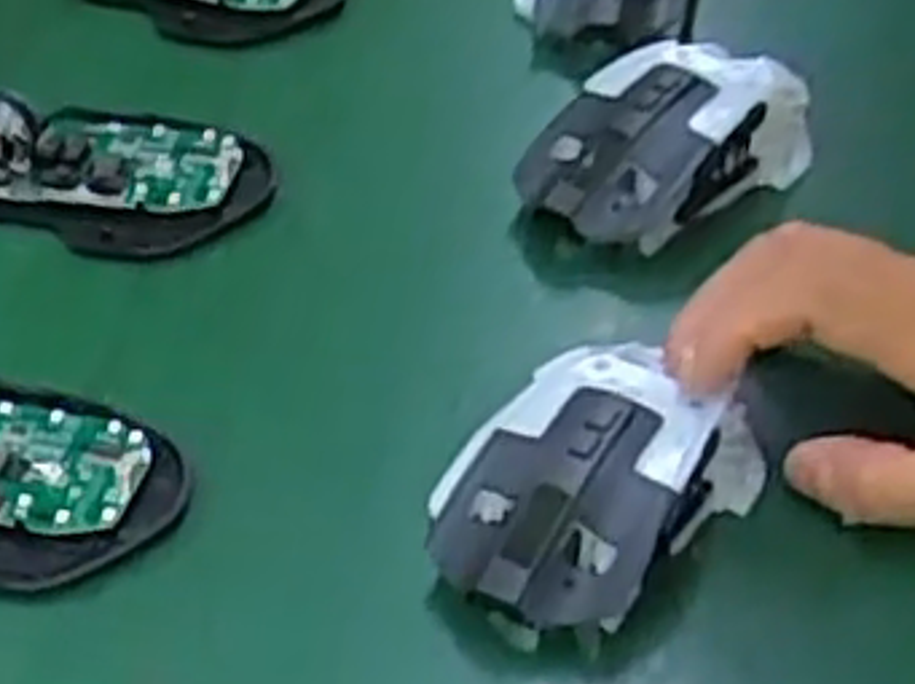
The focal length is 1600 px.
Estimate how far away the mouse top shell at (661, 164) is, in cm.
53.1
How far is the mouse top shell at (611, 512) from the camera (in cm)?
42.6
